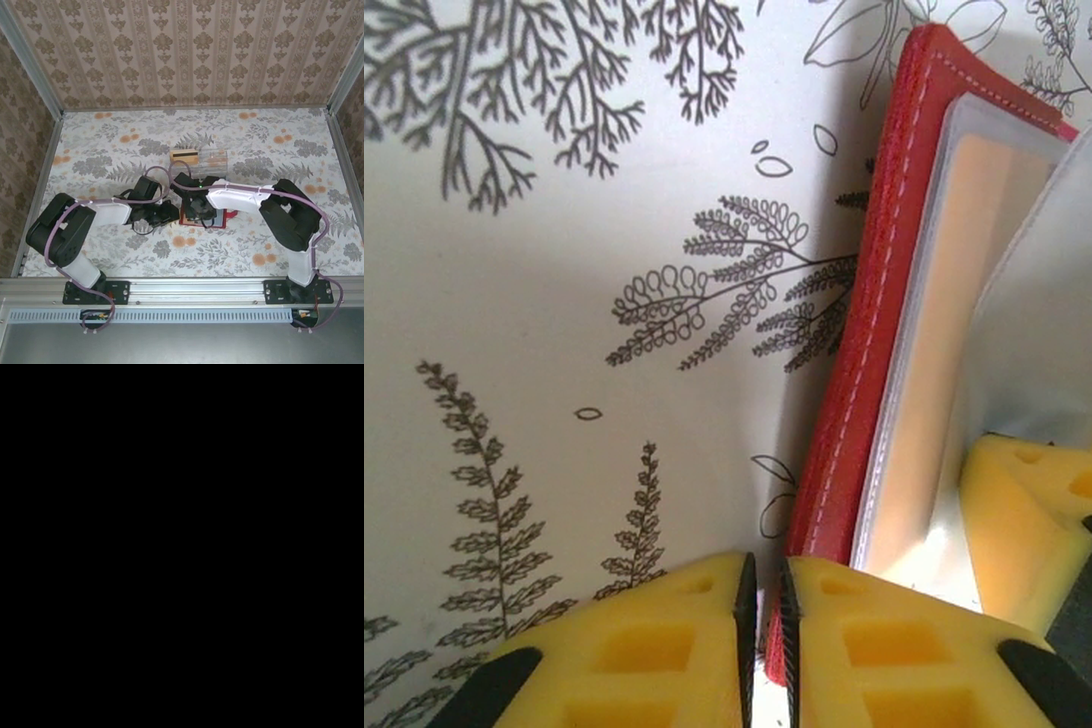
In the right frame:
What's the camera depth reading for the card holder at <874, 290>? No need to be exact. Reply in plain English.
Roughly 0.08 meters from the viewpoint.
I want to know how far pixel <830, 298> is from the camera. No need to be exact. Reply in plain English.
Roughly 0.09 meters from the viewpoint.
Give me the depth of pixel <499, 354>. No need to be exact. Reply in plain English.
I'd say 0.06 meters.
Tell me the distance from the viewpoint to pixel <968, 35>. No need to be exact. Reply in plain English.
Maybe 0.10 meters.
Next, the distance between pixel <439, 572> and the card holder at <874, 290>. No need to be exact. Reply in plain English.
About 0.06 meters, straight-line.
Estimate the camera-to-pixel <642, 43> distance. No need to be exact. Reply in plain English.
Approximately 0.06 meters.
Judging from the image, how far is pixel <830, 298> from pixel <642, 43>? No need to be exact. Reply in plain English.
It's about 0.04 meters.
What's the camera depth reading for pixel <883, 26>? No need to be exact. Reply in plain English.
I'd say 0.08 meters.
